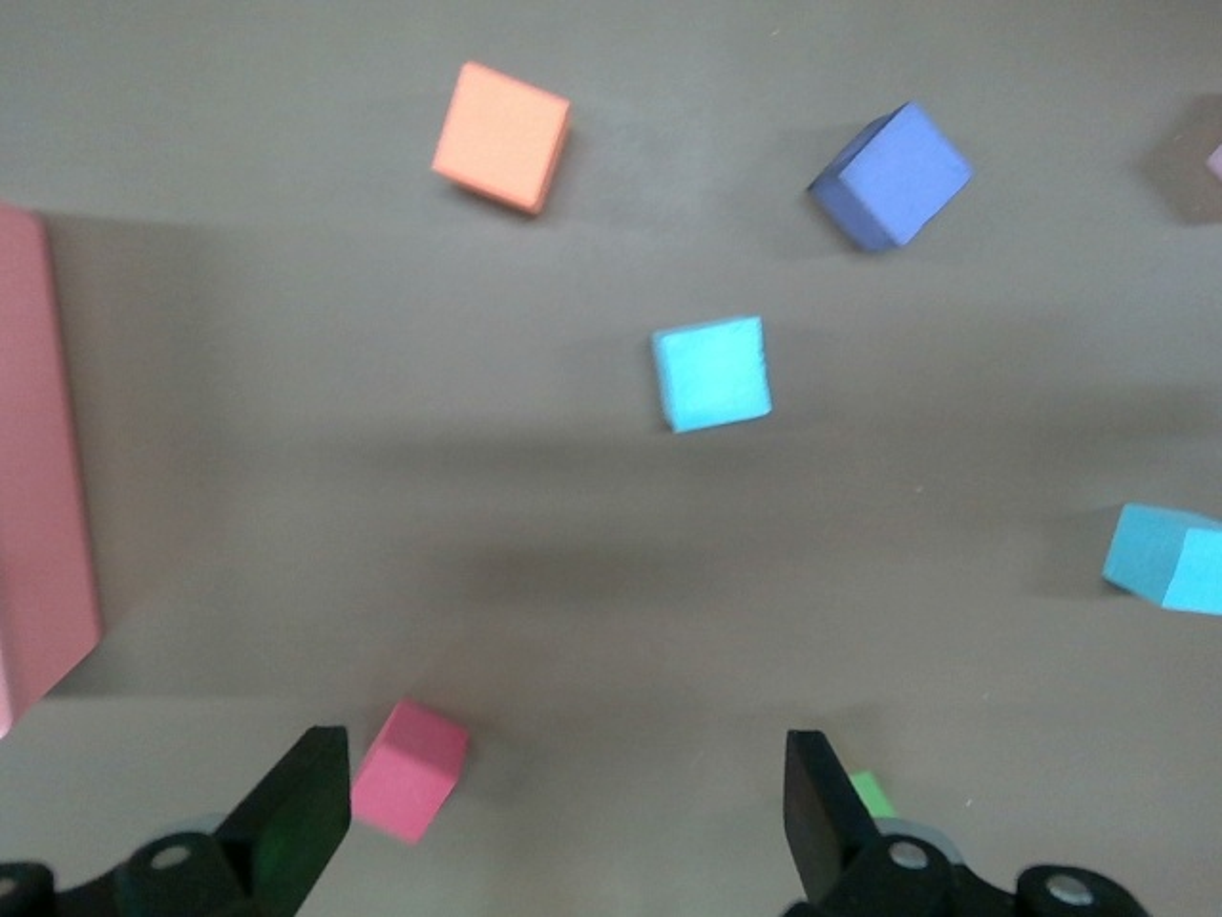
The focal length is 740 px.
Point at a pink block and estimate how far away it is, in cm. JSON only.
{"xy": [409, 772], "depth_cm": 50.6}
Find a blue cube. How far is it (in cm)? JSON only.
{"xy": [1165, 558], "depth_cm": 50.5}
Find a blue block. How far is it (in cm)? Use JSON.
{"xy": [902, 170], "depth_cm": 42.9}
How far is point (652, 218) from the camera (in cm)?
48.6
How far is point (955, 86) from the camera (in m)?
0.48
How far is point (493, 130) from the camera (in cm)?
41.1
